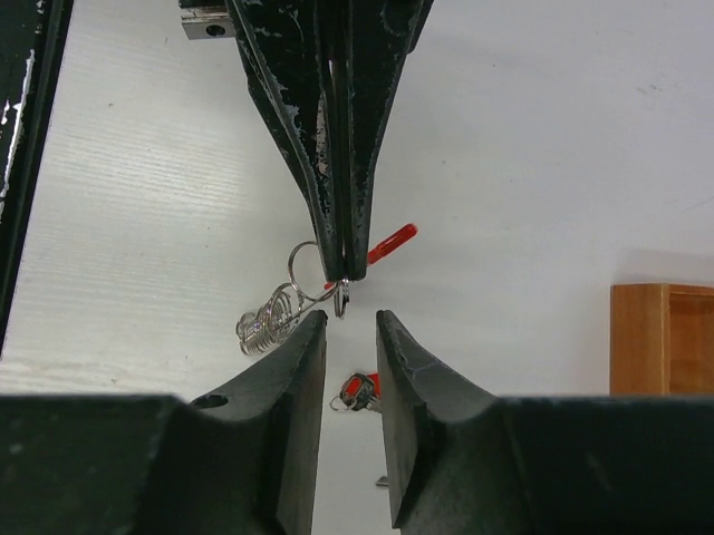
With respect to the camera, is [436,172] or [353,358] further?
[436,172]

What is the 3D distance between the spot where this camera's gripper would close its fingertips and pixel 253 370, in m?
0.061

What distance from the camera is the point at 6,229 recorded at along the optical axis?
0.865ft

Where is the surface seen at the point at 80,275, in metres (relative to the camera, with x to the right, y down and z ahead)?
(-0.173, 0.004, 0.271)

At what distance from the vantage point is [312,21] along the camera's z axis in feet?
0.302

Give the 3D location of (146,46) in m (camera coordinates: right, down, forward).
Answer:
(-0.141, -0.150, 0.290)

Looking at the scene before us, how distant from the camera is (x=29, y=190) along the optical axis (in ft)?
0.881

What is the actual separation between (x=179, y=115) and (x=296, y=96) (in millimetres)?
226

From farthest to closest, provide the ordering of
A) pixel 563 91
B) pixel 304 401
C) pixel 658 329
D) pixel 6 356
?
pixel 563 91
pixel 658 329
pixel 6 356
pixel 304 401

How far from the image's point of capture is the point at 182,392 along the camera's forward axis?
10.97 inches

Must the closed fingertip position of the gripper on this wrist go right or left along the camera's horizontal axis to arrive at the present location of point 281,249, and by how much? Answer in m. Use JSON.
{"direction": "left", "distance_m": 0.050}

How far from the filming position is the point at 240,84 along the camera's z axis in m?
0.301

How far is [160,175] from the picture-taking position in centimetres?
28.6

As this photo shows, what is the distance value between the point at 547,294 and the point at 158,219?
0.949ft

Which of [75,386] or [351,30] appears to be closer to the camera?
[351,30]

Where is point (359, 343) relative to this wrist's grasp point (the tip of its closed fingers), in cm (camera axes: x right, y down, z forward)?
(0.4, 3.6, 15.6)

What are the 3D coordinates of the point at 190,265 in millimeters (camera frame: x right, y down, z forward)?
(-109, -2, 285)

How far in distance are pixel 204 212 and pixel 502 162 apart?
22.6 centimetres

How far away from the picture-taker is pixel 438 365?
3.78 inches

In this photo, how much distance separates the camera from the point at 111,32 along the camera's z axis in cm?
28.6

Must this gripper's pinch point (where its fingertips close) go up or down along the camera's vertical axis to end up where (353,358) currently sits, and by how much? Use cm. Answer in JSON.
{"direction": "down", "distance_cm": 4.5}

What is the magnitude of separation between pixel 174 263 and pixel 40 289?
0.262 feet

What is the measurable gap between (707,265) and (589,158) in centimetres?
14.6

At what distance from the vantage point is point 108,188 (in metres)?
0.278

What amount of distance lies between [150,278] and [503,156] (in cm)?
27.3

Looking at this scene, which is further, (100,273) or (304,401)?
(100,273)

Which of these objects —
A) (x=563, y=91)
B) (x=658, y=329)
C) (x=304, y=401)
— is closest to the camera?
(x=304, y=401)
